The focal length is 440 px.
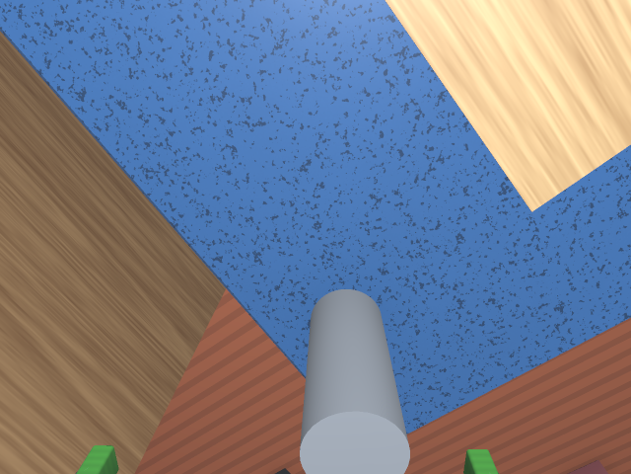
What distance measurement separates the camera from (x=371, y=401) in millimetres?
127

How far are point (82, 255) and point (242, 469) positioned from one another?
957 millimetres

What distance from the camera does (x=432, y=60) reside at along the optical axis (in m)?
0.16

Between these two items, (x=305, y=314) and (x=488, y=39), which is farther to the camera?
(x=305, y=314)

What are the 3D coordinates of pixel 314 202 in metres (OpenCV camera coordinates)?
(-0.001, -0.014, 0.180)

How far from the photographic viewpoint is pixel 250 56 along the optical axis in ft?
0.53

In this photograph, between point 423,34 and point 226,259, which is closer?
point 423,34

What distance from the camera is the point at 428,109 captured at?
16.6 centimetres

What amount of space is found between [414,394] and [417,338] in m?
0.03

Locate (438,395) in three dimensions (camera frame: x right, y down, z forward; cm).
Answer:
(5.9, 7.6, 21.1)

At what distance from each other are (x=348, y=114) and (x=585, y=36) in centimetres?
8.8

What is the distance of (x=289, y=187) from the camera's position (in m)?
0.18

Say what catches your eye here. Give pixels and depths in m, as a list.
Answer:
- cylinder (351, 392): 0.129 m

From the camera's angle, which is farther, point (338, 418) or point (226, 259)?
point (226, 259)

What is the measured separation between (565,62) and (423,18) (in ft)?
0.18

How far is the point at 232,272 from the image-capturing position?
192 mm

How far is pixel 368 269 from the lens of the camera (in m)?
0.19

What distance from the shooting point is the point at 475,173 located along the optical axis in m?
0.17
